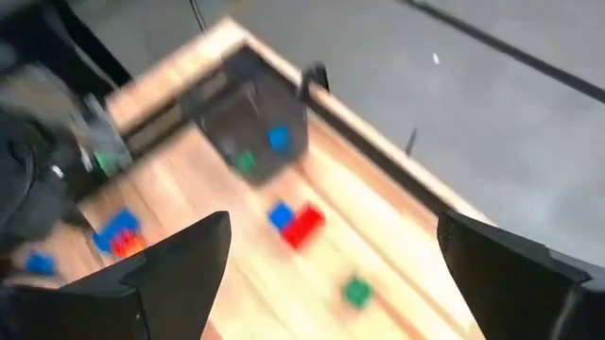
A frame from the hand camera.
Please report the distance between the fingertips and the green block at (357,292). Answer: 303 mm
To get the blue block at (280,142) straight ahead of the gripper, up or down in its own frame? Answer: down
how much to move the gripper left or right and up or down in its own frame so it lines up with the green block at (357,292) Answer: right 49 mm; down 217 mm
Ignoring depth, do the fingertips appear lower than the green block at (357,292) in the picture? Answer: no
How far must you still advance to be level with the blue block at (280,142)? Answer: 367 mm
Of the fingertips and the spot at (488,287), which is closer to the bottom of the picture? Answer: the spot at (488,287)
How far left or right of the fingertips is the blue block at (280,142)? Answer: left 55 mm
